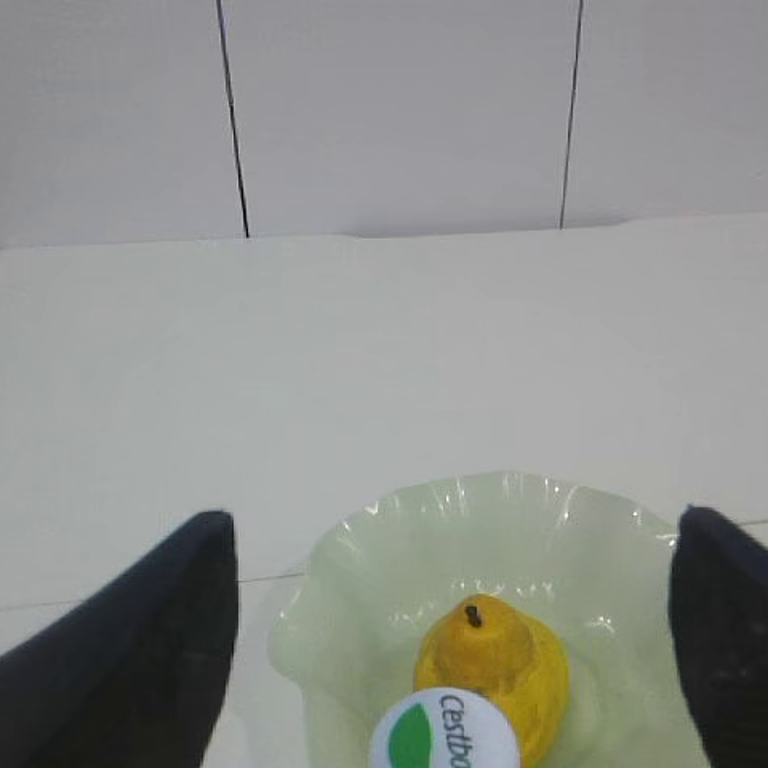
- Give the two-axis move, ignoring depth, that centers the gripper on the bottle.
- Left: 0.2 centimeters, then down: 6.0 centimeters
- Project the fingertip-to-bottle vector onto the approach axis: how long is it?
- Approx. 2.7 centimeters
